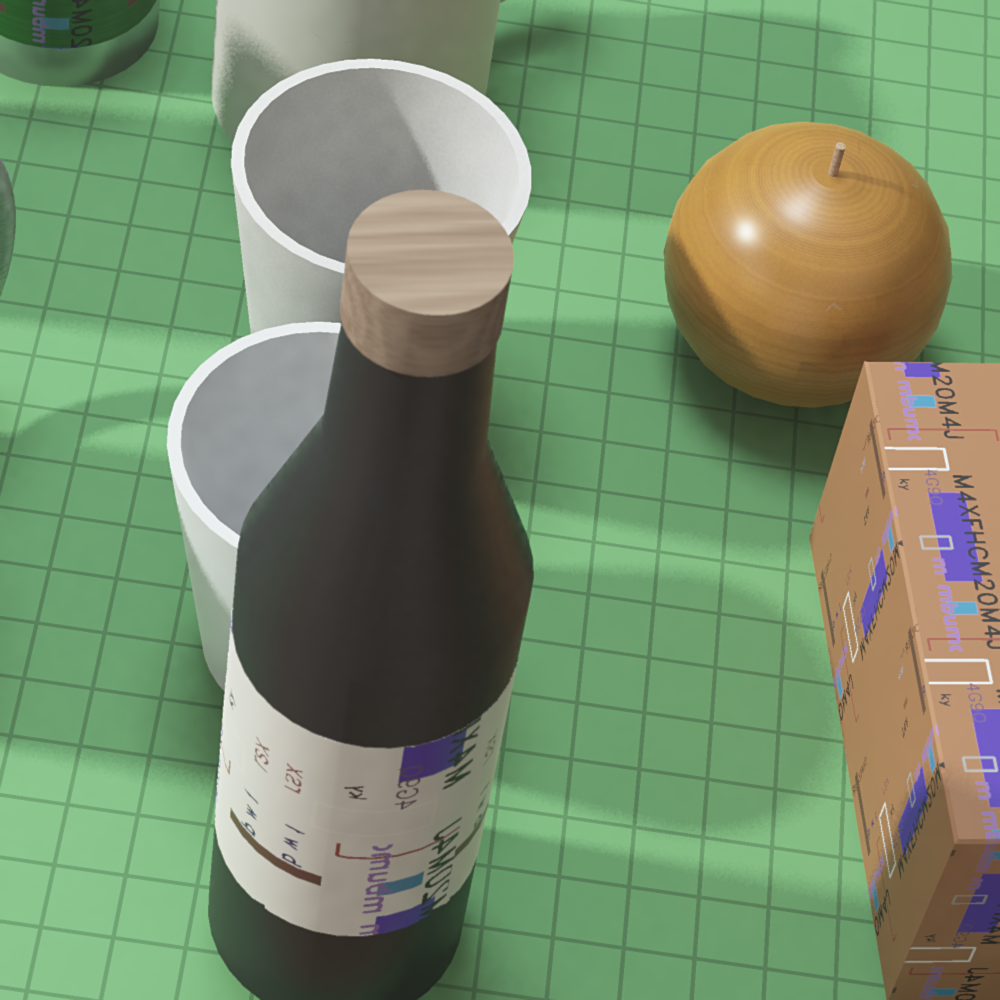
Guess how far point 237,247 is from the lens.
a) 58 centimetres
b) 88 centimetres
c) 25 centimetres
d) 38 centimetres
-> b) 88 centimetres
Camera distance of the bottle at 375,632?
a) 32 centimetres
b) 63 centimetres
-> b) 63 centimetres
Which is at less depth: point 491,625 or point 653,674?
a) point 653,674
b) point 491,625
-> b) point 491,625
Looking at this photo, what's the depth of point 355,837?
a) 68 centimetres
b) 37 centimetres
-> a) 68 centimetres
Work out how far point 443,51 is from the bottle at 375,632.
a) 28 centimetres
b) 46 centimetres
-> a) 28 centimetres
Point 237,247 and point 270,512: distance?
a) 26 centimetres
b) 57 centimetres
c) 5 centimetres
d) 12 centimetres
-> a) 26 centimetres
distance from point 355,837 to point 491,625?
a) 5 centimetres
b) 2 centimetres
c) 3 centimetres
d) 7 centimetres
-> d) 7 centimetres
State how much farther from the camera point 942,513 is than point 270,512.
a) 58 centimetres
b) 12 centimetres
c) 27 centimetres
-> b) 12 centimetres
